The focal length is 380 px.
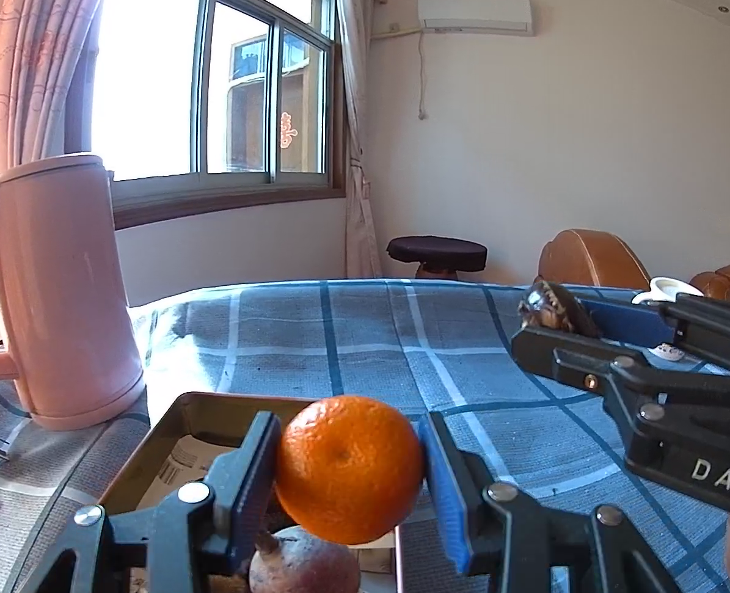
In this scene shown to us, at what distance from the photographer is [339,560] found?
12.5 cm

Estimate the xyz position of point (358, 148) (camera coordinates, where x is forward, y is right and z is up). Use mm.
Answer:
(2353, -37, 990)

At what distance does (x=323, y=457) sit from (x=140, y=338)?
379 millimetres

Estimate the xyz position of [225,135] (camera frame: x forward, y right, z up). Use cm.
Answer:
(149.2, -61.5, 73.5)

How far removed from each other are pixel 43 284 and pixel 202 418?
6.83 inches

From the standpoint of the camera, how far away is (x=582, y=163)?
210.1 centimetres

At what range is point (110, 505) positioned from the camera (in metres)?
0.138

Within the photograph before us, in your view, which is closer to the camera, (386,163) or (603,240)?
(603,240)

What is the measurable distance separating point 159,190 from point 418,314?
44.55 inches

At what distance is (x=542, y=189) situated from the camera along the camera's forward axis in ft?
7.401

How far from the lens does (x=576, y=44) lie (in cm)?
183.8

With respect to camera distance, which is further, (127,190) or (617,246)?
(617,246)

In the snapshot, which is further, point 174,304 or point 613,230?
point 613,230

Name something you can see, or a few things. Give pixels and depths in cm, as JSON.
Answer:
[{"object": "metal tin", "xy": [189, 407], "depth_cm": 23.8}, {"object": "pink kettle", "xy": [54, 287], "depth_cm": 22.4}, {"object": "dull purple-brown fruit", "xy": [305, 578], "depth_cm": 11.4}, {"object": "orange mandarin", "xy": [349, 469], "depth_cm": 9.2}]

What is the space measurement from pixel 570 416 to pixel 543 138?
2428mm

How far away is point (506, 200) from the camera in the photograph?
7.777ft

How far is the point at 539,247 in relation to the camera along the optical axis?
236.8 centimetres

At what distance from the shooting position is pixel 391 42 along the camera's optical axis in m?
2.294
